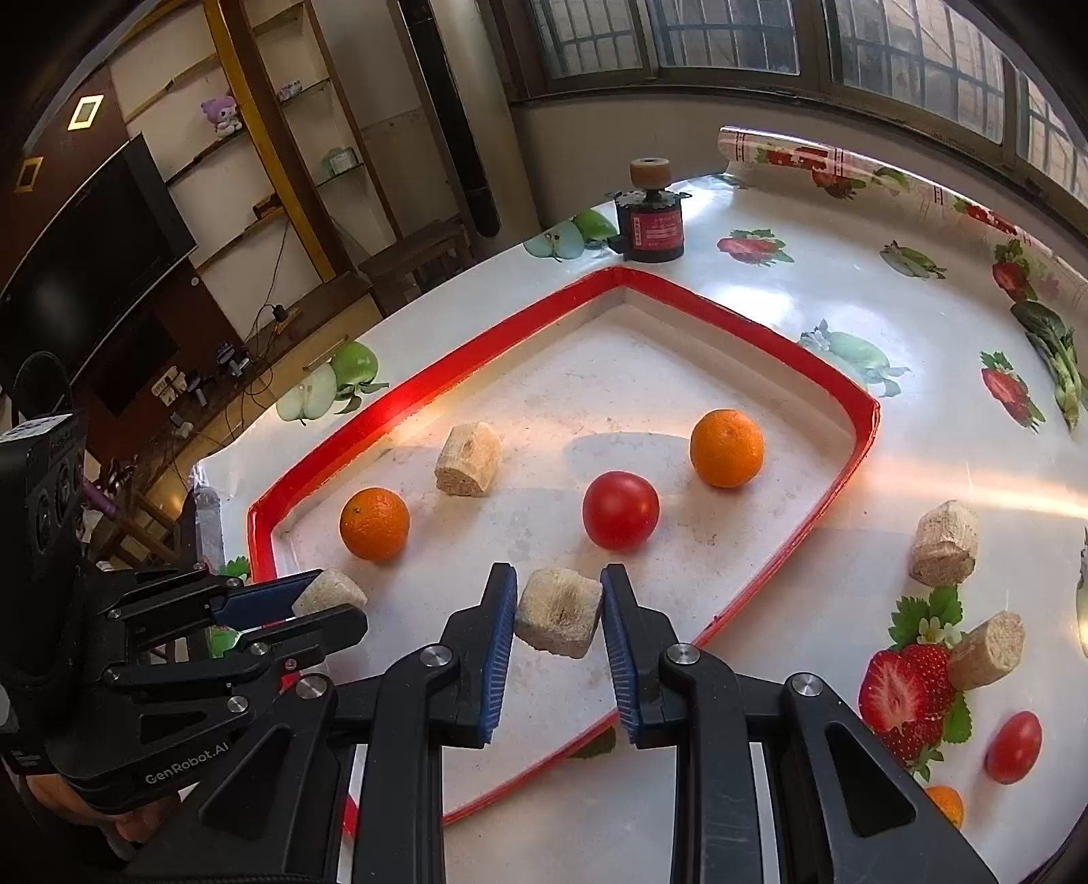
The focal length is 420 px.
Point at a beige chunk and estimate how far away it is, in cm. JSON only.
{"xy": [470, 460], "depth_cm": 19.4}
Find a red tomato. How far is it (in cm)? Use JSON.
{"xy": [621, 511], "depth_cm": 16.1}
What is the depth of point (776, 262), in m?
0.299
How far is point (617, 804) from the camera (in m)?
0.117
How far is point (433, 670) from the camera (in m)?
0.074
